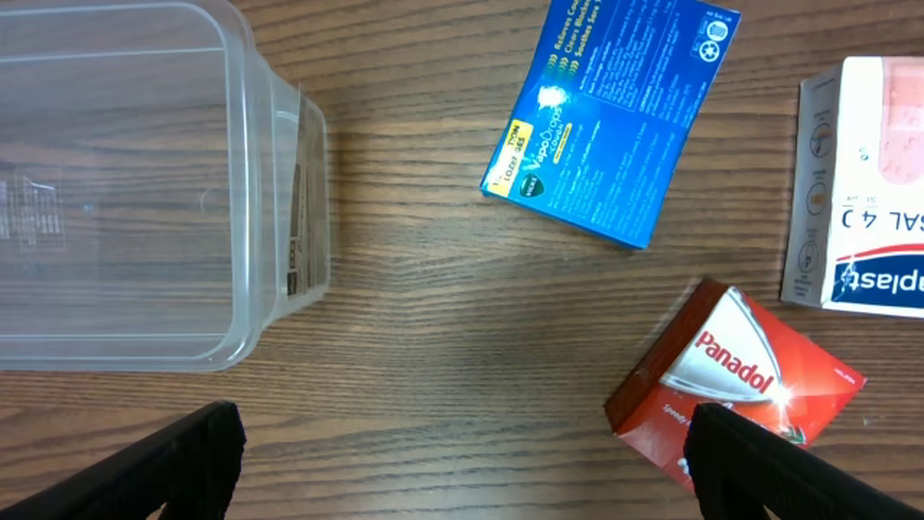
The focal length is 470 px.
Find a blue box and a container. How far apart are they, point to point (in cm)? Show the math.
Blue box: at (630, 52), depth: about 20.9 cm
Container: at (165, 226), depth: about 27.3 cm
Gap across the image: about 26.0 cm
Depth gap = 27.3 - 20.9 = 6.4 cm
Straight-line distance = sqrt(gap across the image^2 + depth gap^2) = sqrt(26.0^2 + 6.4^2) = 26.8 cm
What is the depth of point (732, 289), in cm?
20.9
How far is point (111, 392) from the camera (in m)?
0.28
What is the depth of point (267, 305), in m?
0.18
